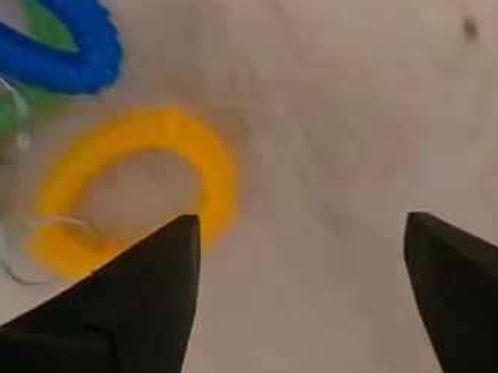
Q: How far to the left or right of where the gripper is pointing is the yellow keychain at (74, 252) in cm? No need to be exact. Say it as you would aloud.
A: Six centimetres left.
